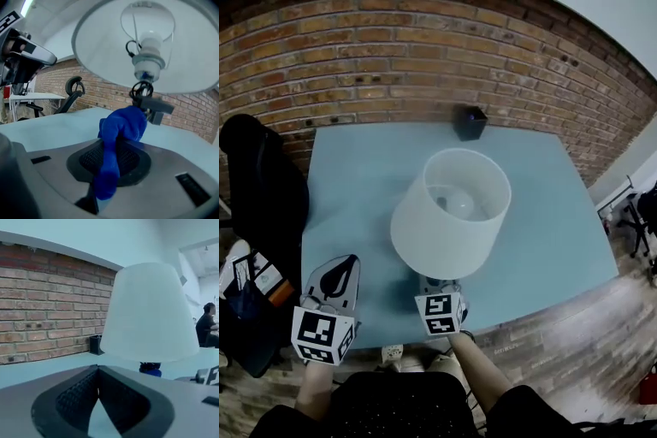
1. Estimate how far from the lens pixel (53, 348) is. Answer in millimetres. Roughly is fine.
approx. 700 mm
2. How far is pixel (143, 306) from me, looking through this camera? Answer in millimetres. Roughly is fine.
approx. 198 mm
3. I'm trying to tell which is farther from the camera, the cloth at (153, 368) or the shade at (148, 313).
the cloth
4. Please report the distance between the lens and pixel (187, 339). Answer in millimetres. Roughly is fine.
approx. 186 mm
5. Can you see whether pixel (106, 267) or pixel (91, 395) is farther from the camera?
pixel (106, 267)
